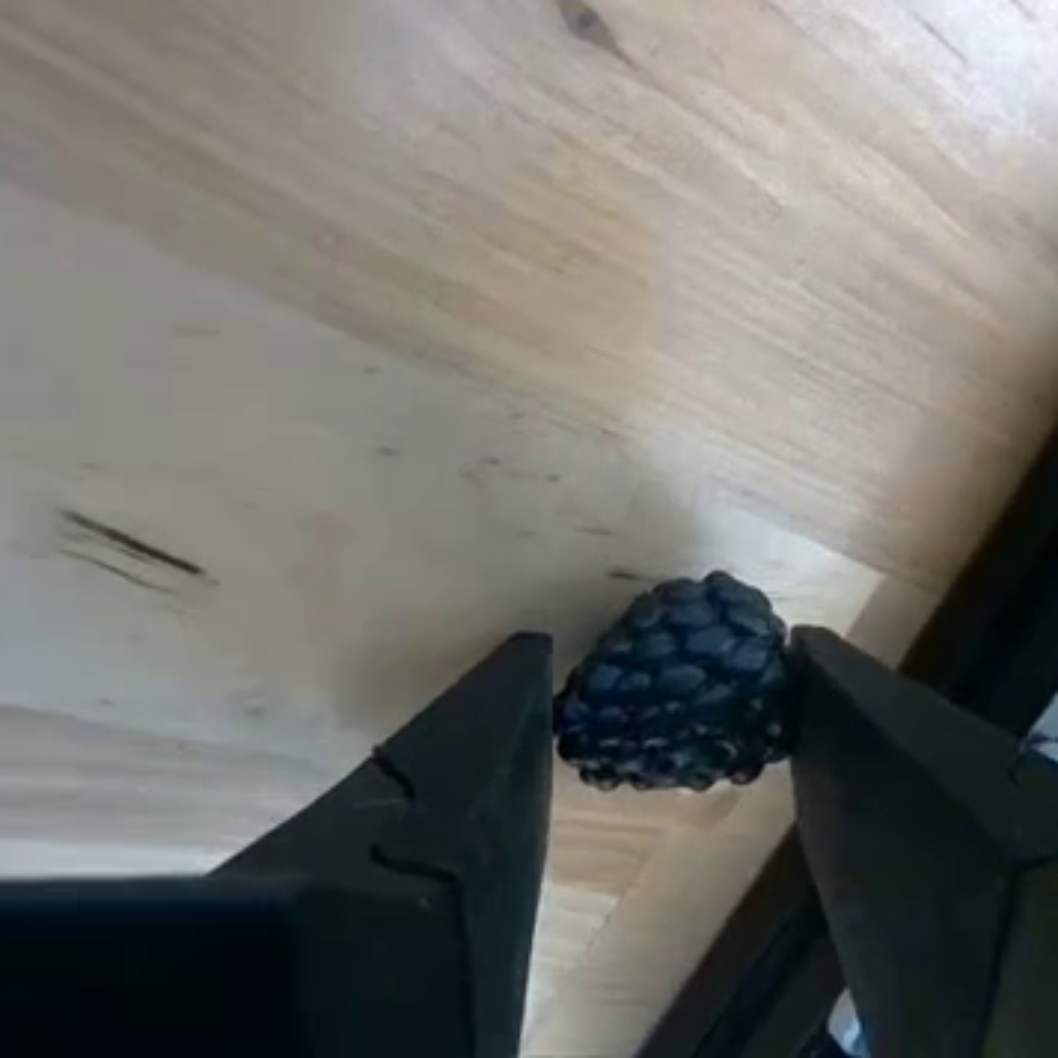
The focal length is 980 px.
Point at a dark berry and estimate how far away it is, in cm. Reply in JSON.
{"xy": [676, 682], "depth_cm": 9.8}
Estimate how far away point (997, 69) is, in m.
0.097
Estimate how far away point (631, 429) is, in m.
0.099
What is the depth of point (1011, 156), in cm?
10.2
